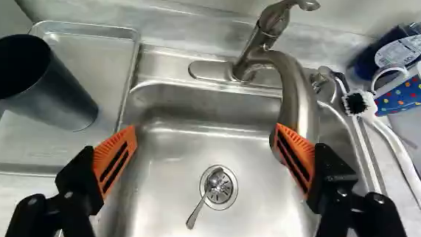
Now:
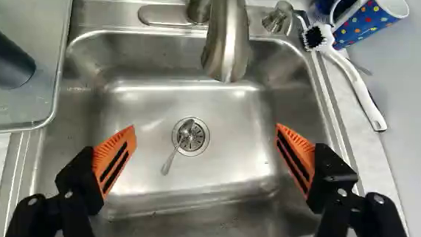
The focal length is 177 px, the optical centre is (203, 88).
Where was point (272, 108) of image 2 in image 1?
hidden
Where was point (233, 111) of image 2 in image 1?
[263, 164]
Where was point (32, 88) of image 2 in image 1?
[91, 132]
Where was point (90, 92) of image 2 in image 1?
hidden
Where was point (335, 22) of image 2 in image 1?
[377, 90]
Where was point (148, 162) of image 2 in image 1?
[174, 210]
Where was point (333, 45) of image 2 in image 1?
[376, 113]
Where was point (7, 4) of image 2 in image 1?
[79, 50]
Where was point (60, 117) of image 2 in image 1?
hidden
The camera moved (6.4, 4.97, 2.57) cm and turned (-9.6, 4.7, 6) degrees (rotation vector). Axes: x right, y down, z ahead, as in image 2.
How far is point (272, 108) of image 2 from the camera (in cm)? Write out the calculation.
Match in image 1: hidden, so can't triangulate
Depth by eye ≈ 55.0 cm
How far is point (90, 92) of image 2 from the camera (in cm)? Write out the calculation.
Match in image 1: hidden, so can't triangulate
Depth by eye ≈ 42.2 cm
